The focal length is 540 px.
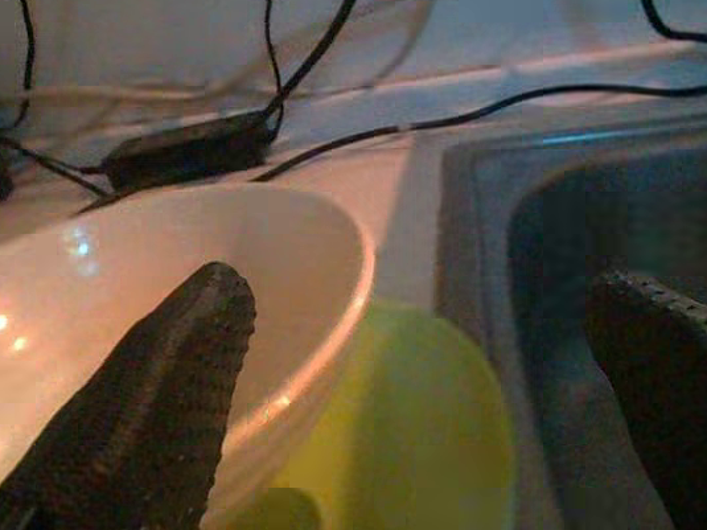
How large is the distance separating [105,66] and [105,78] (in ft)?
0.035

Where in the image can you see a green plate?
(399, 440)

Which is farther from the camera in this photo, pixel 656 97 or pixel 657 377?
pixel 656 97

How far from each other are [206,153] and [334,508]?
1.105 feet

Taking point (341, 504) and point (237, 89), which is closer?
point (341, 504)

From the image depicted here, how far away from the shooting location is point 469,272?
0.264 metres

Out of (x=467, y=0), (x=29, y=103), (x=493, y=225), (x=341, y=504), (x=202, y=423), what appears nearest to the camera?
(x=202, y=423)

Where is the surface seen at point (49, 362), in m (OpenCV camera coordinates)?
(-0.110, 0.035, 0.196)

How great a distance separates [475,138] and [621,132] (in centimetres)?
10.4

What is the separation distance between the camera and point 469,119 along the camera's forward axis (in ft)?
1.396

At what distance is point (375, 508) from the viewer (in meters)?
0.156

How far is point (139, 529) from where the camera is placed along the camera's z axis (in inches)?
2.45

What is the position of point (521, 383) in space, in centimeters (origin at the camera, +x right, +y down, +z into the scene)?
(6.2, 4.4, 19.2)

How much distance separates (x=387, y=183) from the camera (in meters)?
0.371

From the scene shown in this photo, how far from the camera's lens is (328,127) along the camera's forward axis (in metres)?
0.450

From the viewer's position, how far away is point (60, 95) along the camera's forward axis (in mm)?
479

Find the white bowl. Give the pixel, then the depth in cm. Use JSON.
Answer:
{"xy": [110, 307], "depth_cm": 20.6}

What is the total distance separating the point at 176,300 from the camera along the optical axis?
0.085m

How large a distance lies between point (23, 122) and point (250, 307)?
510 millimetres
